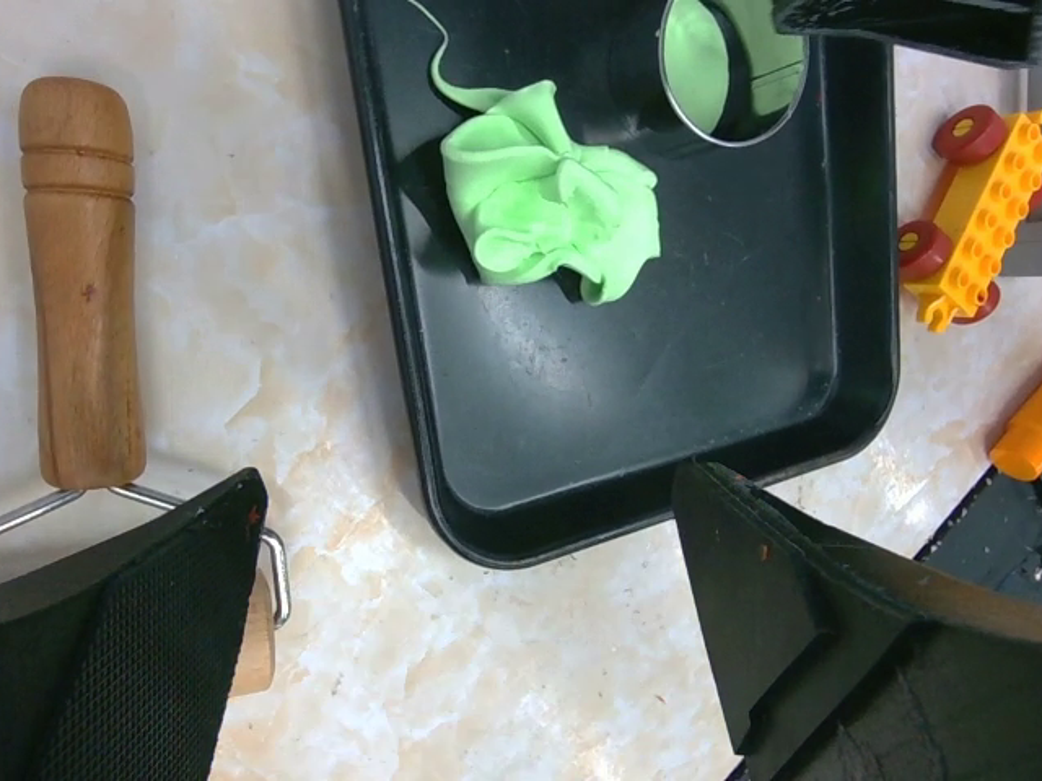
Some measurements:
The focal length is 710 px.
Q1. If this photo were cut into a left photo and a right photo, which one, right or left, would the brown wooden handle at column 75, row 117 mostly fit into?
A1. left

Q2. Suppose the image is mirrored across its horizontal midline. Is the brown wooden handle then right or left of centre?
A2. left

